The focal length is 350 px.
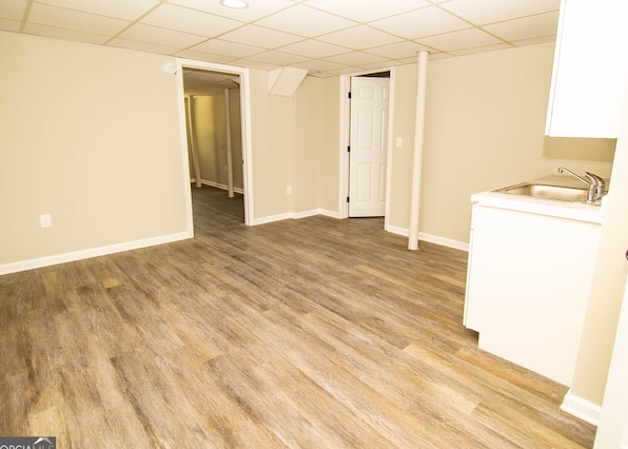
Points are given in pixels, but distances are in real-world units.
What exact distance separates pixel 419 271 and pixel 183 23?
3087mm

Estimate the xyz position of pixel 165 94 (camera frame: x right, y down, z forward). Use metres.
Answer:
(-1.74, -1.54, 4.10)

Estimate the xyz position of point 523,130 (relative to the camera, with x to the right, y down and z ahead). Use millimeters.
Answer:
(2164, -975, 3517)

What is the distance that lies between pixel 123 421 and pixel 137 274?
6.46ft

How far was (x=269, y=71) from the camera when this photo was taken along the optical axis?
4.91 meters

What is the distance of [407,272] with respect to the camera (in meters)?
3.47

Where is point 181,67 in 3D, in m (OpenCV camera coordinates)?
(-1.59, -1.88, 4.18)

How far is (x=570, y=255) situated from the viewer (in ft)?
5.79

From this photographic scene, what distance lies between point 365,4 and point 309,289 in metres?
2.26

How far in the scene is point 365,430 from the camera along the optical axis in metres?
1.61

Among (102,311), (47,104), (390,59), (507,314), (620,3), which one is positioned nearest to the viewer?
(620,3)

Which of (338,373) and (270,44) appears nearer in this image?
(338,373)

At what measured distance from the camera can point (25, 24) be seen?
2.93 m

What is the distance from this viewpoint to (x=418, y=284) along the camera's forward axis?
3.19 metres

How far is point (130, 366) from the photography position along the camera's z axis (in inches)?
81.6

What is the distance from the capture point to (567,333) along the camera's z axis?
1.83 meters

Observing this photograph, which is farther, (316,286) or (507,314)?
(316,286)

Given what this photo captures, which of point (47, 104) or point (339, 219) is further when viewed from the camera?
point (339, 219)

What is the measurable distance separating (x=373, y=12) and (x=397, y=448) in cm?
273

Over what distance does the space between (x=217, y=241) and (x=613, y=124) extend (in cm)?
394

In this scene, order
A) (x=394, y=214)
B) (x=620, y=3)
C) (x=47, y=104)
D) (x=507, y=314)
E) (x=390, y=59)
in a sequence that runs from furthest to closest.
(x=394, y=214) > (x=390, y=59) > (x=47, y=104) > (x=507, y=314) > (x=620, y=3)

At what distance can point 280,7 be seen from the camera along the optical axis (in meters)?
2.47

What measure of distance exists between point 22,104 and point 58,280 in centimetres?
168
